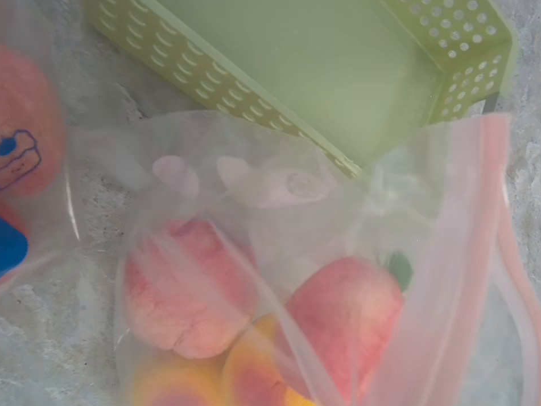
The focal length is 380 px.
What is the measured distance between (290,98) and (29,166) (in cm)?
18.7

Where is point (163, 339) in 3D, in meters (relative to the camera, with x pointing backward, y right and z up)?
(-0.201, -0.049, -0.063)

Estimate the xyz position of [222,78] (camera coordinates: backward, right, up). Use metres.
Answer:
(-0.239, -0.024, 0.066)

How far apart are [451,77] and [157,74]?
0.279 m

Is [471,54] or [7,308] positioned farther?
[471,54]

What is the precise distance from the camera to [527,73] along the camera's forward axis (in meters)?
0.454

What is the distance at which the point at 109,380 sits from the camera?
258 mm

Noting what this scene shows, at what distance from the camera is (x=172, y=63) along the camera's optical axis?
0.260 meters

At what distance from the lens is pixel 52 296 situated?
25.2cm

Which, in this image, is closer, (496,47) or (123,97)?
(123,97)

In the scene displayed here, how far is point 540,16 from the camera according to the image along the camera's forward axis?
479 millimetres

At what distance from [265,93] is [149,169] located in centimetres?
9.6

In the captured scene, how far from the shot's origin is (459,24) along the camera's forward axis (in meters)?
0.343

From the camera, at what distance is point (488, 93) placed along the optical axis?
319 millimetres

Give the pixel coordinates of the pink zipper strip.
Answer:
(475, 296)

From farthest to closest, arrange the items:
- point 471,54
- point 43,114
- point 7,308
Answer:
point 471,54
point 7,308
point 43,114

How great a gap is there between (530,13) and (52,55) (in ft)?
1.771

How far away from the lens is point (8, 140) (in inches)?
6.94
